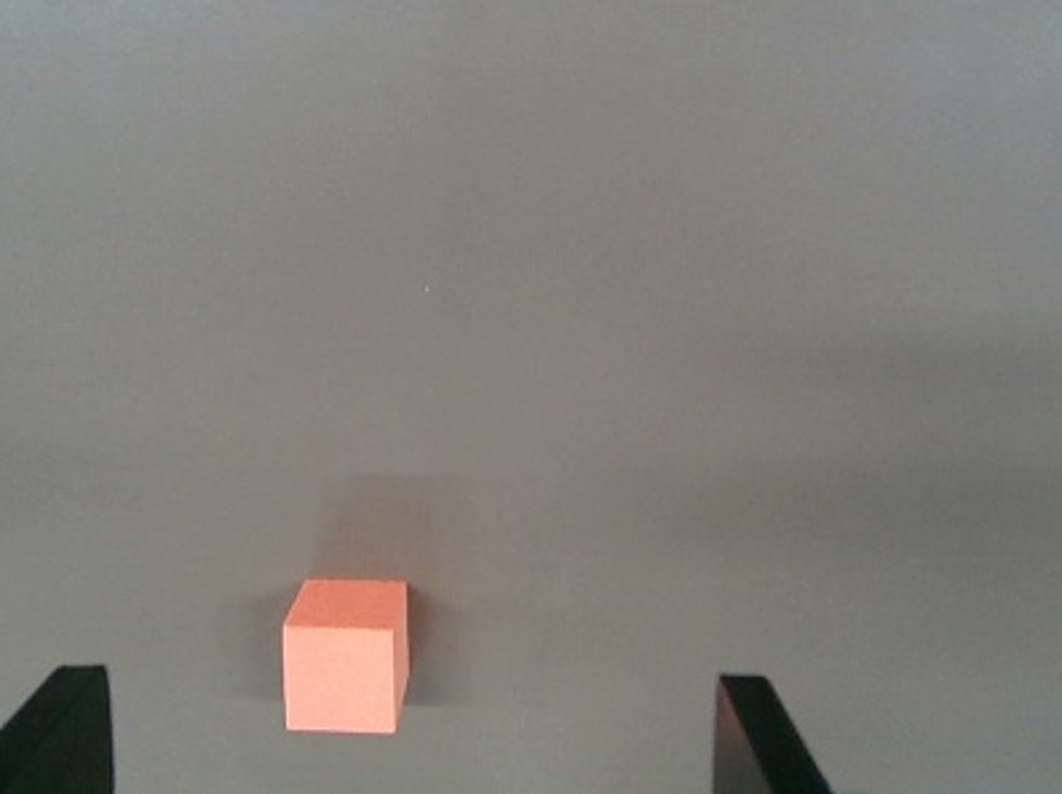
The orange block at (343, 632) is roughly 6.7 centimetres across.
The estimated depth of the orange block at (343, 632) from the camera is 55.8 centimetres.
